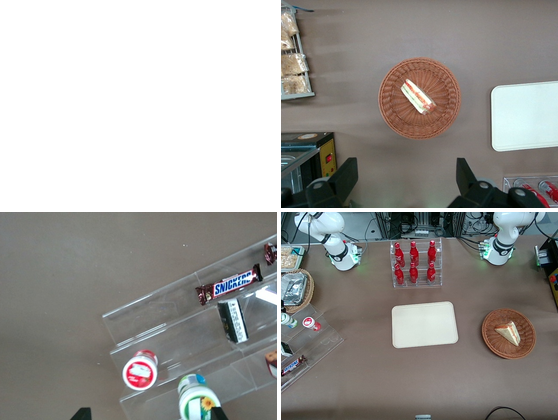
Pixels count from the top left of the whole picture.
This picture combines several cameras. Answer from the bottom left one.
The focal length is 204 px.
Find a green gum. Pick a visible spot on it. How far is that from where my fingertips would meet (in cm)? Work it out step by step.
Where the fingertips would meet: pixel (152, 409), depth ≈ 15.5 cm
Green gum: pixel (198, 402), depth ≈ 26.9 cm
Ahead = object depth - fingertip depth = 26.9 - 15.5 = 11.4 cm
Right of the fingertips ≈ 5.4 cm
Down from the fingertips ≈ 3.1 cm
Straight-line distance = √(ahead² + right² + down²) = √(11.4² + 5.4² + 3.1²) = 13.0 cm
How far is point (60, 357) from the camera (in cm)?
50.2
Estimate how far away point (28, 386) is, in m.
0.512
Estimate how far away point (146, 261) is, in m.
0.469
